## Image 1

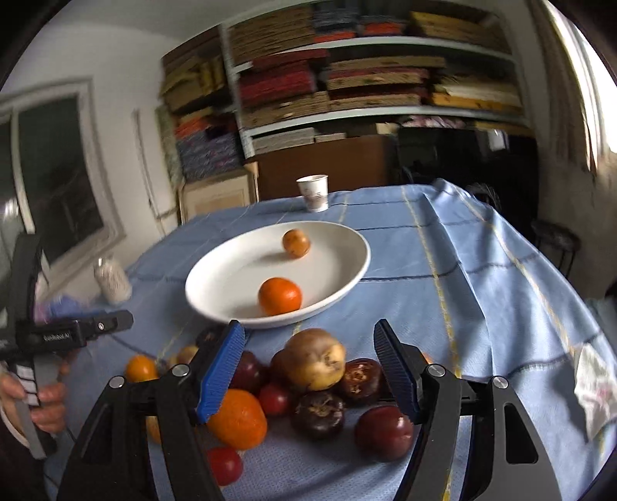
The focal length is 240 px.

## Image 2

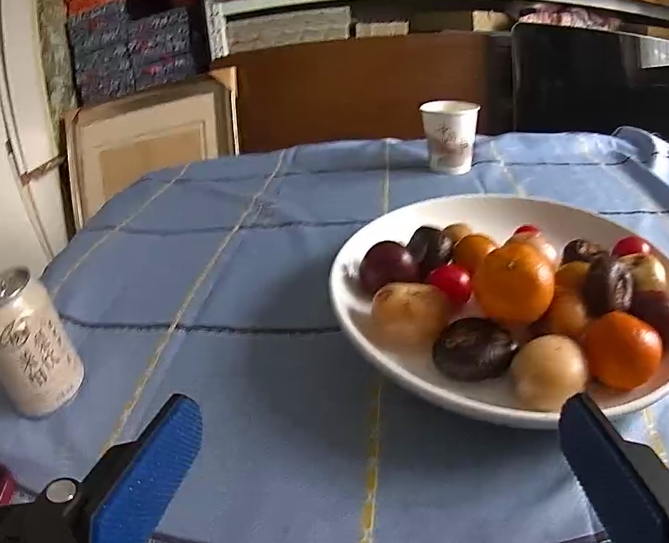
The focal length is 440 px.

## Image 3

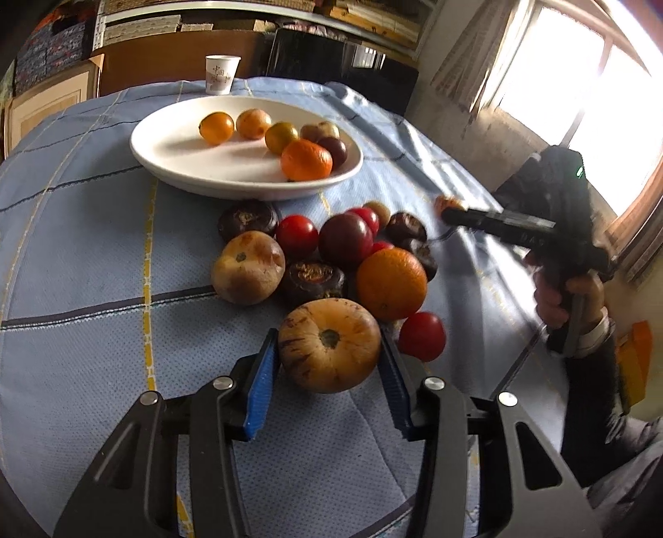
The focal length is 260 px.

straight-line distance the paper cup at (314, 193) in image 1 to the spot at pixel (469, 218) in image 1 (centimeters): 35.7
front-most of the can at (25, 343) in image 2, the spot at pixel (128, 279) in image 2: can at (25, 343) in image 2
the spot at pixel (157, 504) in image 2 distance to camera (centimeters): 8.3
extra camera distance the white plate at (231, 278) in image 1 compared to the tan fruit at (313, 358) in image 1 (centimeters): 20.4
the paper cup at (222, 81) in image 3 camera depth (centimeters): 37.0
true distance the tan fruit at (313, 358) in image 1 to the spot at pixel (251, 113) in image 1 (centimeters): 151.9
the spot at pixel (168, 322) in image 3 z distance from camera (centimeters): 12.6
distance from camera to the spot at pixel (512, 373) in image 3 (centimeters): 16.5
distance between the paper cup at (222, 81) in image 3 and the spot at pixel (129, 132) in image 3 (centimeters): 24.2
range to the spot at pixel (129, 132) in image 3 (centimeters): 23.2
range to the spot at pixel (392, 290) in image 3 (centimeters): 14.7
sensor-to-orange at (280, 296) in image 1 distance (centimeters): 23.1
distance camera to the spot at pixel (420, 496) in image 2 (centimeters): 18.7
